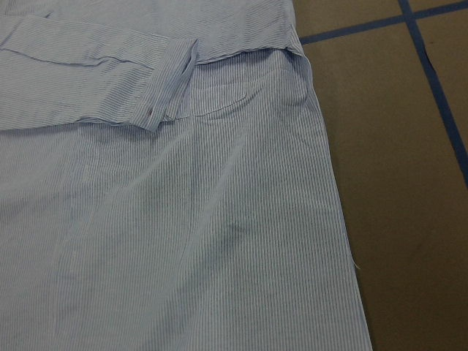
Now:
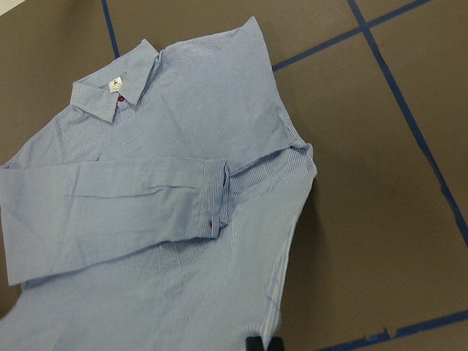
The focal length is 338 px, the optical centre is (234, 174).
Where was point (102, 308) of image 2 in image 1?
out of view
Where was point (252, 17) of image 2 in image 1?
out of view
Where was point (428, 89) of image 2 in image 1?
out of view
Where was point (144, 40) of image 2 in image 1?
out of view
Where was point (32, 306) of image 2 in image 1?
out of view
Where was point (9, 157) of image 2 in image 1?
out of view
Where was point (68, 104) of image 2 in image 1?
out of view
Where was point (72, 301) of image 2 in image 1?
out of view
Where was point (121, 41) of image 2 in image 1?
out of view
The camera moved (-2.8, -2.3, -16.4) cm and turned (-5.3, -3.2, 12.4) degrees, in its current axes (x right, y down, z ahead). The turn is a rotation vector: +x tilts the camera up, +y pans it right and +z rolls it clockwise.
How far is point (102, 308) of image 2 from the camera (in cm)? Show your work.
In image 1: out of view, so can't triangulate
Depth by eye ~ 50.2 cm
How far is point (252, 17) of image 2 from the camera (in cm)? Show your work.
In image 1: out of view, so can't triangulate
Depth by eye ~ 54.2 cm
